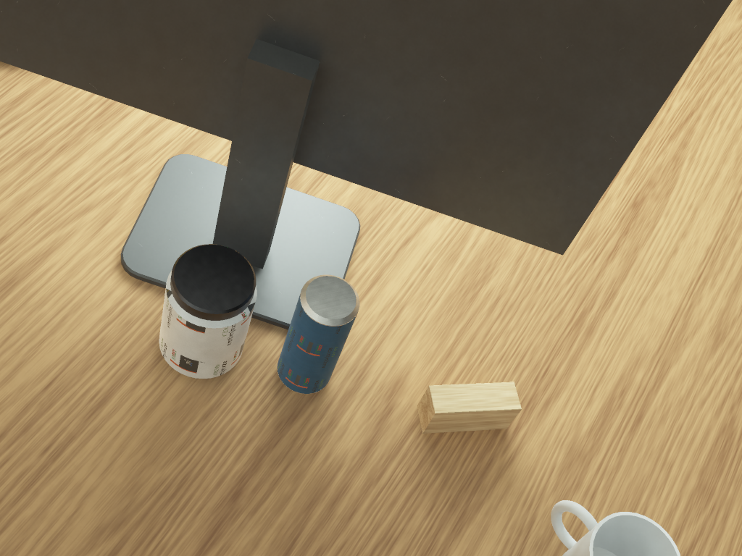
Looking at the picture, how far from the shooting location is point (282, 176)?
92.5 cm

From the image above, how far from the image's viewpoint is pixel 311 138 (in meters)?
0.917

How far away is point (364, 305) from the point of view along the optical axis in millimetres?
1059

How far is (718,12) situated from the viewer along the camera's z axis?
72.4 centimetres

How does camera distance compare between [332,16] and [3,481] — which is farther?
[3,481]

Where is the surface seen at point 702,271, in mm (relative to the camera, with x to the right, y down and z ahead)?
(388, -7, 1199)

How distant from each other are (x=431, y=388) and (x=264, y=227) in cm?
22.3

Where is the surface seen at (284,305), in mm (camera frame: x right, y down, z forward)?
(-86, 28, 1024)

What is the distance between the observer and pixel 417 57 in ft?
2.682

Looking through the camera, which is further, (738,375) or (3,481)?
(738,375)

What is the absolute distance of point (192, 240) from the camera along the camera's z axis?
1.042 m

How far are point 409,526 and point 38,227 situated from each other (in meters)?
0.466

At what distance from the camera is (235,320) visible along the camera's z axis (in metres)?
0.895

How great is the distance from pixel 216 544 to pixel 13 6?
1.619 ft

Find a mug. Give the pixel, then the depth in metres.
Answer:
(613,534), 0.935 metres

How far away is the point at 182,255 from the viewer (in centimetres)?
89.9

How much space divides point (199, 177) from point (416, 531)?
435 millimetres

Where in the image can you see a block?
[468, 407]

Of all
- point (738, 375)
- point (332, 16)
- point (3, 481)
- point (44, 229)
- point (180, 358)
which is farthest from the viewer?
point (738, 375)
